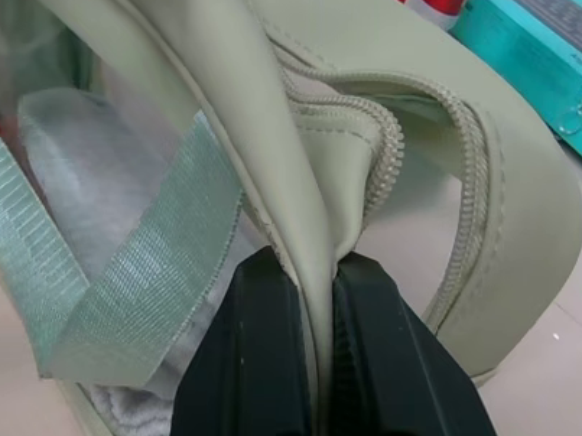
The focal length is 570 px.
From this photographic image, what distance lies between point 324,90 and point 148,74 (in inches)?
1.46

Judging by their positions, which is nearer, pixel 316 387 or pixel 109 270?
pixel 316 387

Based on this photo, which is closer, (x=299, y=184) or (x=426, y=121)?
(x=299, y=184)

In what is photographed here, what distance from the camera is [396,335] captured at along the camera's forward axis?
71 mm

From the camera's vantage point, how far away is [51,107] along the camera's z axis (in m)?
0.197

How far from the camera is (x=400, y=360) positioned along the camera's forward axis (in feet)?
0.225

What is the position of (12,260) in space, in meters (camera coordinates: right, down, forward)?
(-0.088, 0.013, 0.173)

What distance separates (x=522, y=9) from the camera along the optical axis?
1.518 ft

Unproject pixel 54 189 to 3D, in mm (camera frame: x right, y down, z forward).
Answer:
(-77, -9, 180)

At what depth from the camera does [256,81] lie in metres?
0.094

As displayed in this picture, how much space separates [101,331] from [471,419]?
0.086 metres

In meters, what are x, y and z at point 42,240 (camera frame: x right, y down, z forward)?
(-0.076, 0.007, 0.169)

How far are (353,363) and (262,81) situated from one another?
0.049 metres

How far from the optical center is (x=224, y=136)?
0.096 meters

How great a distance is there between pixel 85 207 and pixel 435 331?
0.117 metres

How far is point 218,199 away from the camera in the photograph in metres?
0.103

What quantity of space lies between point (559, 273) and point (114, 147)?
0.141 meters

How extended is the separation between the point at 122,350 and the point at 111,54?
0.218ft

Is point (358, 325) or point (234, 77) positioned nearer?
point (358, 325)

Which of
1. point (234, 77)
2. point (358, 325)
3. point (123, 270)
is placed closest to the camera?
point (358, 325)

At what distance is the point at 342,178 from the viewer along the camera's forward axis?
9.3 centimetres

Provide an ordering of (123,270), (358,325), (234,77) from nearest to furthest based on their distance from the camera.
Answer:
(358,325) → (234,77) → (123,270)

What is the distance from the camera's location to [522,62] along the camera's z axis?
44.4 cm
